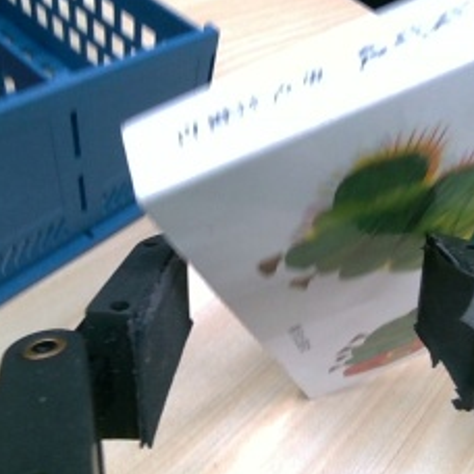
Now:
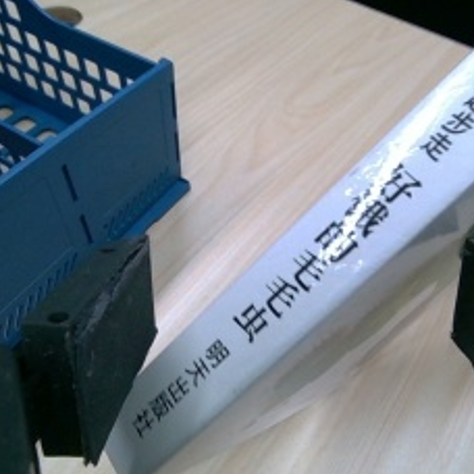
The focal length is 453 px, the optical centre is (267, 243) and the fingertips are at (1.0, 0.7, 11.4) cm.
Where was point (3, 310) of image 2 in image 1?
out of view
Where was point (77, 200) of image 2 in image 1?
[80, 157]
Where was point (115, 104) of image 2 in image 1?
[145, 61]
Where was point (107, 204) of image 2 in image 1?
[111, 171]
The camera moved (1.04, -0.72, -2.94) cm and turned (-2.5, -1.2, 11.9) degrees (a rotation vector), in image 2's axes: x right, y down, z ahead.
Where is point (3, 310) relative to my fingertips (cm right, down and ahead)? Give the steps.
Same point in image 1: out of view, so can't triangulate
Depth by eye ≈ 21.5 cm
Right of the camera = (x - centre x) · depth / focal length = (3 - 267) · 21.5 / 453 = -12.5 cm
Down from the camera = (y - centre y) · depth / focal length = (310 - 243) · 21.5 / 453 = 3.2 cm
Offset = (right, down, depth) - fingertips = (-12.5, 3.2, 21.5) - (1.0, 0.7, 11.4) = (-13.5, 2.5, 10.1) cm
Is that point where the fingertips would close? no
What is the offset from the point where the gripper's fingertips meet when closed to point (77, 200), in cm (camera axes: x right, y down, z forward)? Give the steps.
Same point in image 1: (80, 157)
Lens distortion: small
Corrected for the turn = (80, 157) rotated by (2.5, 1.2, -11.9) degrees = (74, 177)
Shift in y = 177 - 200 = -23 px
Pixels from centre = 177 - 243 = -66 px
Depth = (focal length · move down - pixels from centre · move ahead) / shift = (453 · (-0.72) - (-66) · (-2.94)) / (-23) = (-326.16 - 194.04) / (-23) = -520.2 / (-23) = 22.6 cm
Right of the camera = (x - centre x) · depth / focal length = (77 - 267) · 22.6 / 453 = -9.5 cm
Down from the camera = (y - centre y) · depth / focal length = (200 - 243) · 22.6 / 453 = -2.1 cm
Offset = (right, down, depth) - fingertips = (-9.5, -2.1, 22.6) - (1.0, 0.7, 11.4) = (-10.5, -2.8, 11.2) cm
Is that point where the fingertips would close? no
